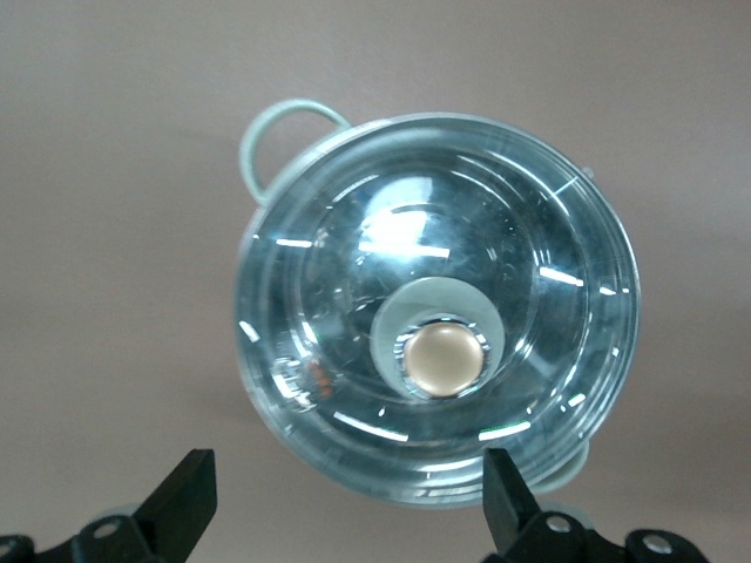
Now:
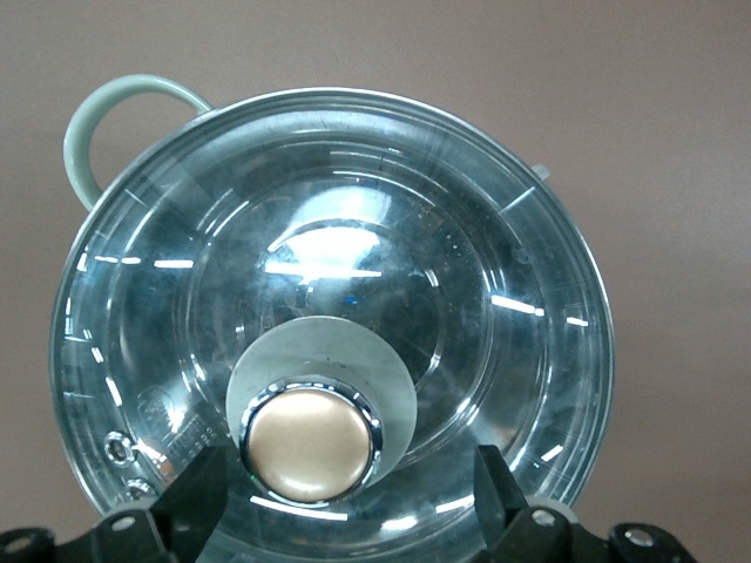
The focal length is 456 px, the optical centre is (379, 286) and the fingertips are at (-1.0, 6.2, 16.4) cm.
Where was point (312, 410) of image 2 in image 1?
[446, 335]
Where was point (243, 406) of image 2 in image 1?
[391, 337]
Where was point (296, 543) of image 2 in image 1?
[410, 445]
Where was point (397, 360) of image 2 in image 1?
[492, 308]
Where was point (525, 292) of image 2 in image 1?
[567, 266]
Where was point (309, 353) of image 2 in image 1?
[433, 302]
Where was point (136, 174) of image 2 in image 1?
[301, 175]
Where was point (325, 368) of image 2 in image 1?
[448, 310]
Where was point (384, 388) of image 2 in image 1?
[483, 326]
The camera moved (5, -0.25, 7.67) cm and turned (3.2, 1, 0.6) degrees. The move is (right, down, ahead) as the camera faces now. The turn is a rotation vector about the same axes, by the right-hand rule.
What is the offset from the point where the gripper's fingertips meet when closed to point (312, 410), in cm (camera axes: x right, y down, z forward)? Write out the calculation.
Same point in image 1: (446, 335)
Lens distortion: small
Without the rotation = (446, 335) rotated by (-3.2, -1, -0.6) degrees = (439, 360)
Shift in x = 439 - 312 = 127 px
Pixels from centre = 439 - 379 = 60 px
Depth = (focal length * move right - pixels from centre * move ahead) / shift = (456 * 5 - 60 * 7.67) / 127 = (2280 - 460.2) / 127 = 1819.8 / 127 = 14.3 cm
Right of the camera = (x - centre x) * depth / focal length = (312 - 379) * 14.3 / 456 = -2.1 cm
Down from the camera = (y - centre y) * depth / focal length = (410 - 286) * 14.3 / 456 = 3.9 cm
Offset = (right, down, depth) - fingertips = (-2.1, 3.9, 14.3) - (-1.0, 6.2, 16.4) = (-1.1, -2.3, -2.1) cm
Is that point where the fingertips would close? no
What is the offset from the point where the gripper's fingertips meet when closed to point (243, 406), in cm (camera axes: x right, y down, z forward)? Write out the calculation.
Same point in image 1: (391, 337)
Lens distortion: small
Without the rotation = (391, 337) rotated by (-3.2, -1, -0.6) degrees = (384, 363)
Shift in x = 384 - 243 = 141 px
Pixels from centre = 384 - 379 = 5 px
Depth = (focal length * move right - pixels from centre * move ahead) / shift = (456 * 5 - 5 * 7.67) / 141 = (2280 - 38.35) / 141 = 2241.65 / 141 = 15.9 cm
Right of the camera = (x - centre x) * depth / focal length = (243 - 379) * 15.9 / 456 = -4.7 cm
Down from the camera = (y - centre y) * depth / focal length = (406 - 286) * 15.9 / 456 = 4.2 cm
Offset = (right, down, depth) - fingertips = (-4.7, 4.2, 15.9) - (-1.0, 6.2, 16.4) = (-3.7, -2.0, -0.5) cm
Is that point where the fingertips would close? no
